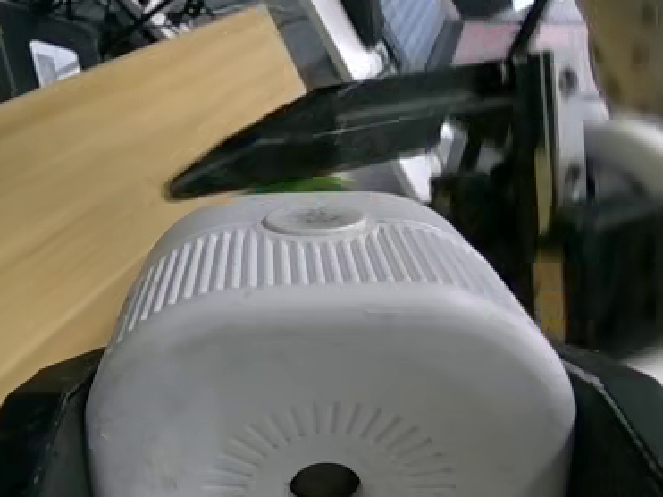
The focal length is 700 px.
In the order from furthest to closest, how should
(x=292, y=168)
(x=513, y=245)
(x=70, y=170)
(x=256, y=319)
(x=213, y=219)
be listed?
(x=70, y=170) → (x=513, y=245) → (x=292, y=168) → (x=213, y=219) → (x=256, y=319)

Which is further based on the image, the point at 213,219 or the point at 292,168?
the point at 292,168

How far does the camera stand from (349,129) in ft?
0.42

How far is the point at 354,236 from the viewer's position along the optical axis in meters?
0.09

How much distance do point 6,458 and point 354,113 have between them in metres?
0.08

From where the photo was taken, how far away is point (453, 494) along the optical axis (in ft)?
0.27

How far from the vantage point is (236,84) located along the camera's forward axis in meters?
0.52

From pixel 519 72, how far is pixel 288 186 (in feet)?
0.19

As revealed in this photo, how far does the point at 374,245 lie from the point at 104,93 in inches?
13.31

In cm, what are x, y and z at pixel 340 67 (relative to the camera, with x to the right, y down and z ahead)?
(0.9, -20.5, 81.9)

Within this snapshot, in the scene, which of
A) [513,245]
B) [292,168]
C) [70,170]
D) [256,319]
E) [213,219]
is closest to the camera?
[256,319]

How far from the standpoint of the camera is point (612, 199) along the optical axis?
154 mm

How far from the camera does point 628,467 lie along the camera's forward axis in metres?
0.07

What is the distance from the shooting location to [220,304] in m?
0.07

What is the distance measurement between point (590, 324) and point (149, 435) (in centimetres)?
10.4

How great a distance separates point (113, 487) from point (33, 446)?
0.040ft

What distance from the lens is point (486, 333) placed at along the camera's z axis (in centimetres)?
7.5

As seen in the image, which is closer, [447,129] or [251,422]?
[251,422]

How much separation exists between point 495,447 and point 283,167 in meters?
0.06

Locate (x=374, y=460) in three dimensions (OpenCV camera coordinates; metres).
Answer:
(0.005, 0.025, 0.080)

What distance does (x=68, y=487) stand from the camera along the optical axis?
0.07 metres

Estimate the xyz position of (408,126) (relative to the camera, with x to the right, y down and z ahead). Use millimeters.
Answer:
(14, -23, 135)

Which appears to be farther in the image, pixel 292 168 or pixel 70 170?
pixel 70 170
